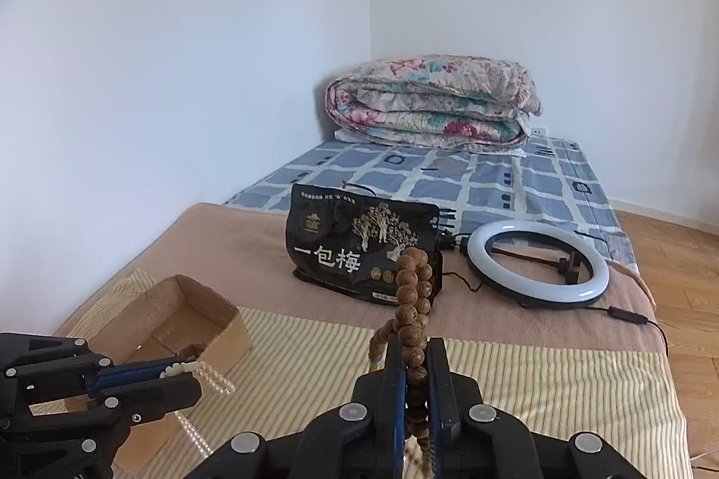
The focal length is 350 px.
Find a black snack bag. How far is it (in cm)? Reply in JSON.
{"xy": [345, 241], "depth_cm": 48.6}
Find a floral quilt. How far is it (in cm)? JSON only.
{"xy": [436, 101], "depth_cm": 108.1}
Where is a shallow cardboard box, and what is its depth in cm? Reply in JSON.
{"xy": [180, 311], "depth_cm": 44.0}
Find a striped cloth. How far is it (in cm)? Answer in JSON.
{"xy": [301, 368], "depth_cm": 38.9}
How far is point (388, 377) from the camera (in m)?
0.094
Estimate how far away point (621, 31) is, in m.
1.072
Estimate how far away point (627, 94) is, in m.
1.219
